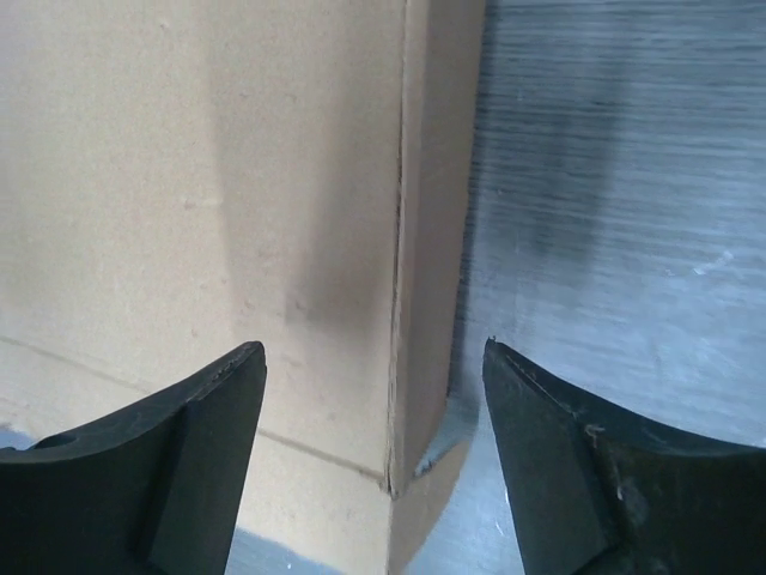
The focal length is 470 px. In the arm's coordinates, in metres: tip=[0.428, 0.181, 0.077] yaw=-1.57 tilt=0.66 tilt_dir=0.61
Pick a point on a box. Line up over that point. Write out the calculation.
Box: pixel (235, 170)
Going straight down, the gripper lands at: (371, 347)
Offset right in the picture ≈ -0.047 m
Offset up in the picture ≈ 0.053 m
Picture right, in the arm's axes = (cos(yaw), sin(yaw)) = (cos(-1.57), sin(-1.57)) = (0.001, -1.000)
Picture up, in the arm's axes = (-sin(yaw), cos(yaw)) = (1.000, 0.001)
Move = offset right × picture right + offset up × picture up = -0.047 × (0.001, -1.000) + 0.053 × (1.000, 0.001) = (0.053, 0.047) m
Target = tip + move = (0.428, 0.181) + (0.053, 0.047) = (0.481, 0.228) m
Distance to move = √(0.053² + 0.047²) = 0.071 m
Lined up already (within 0.02 m)? 0.071 ≥ 0.02, so no
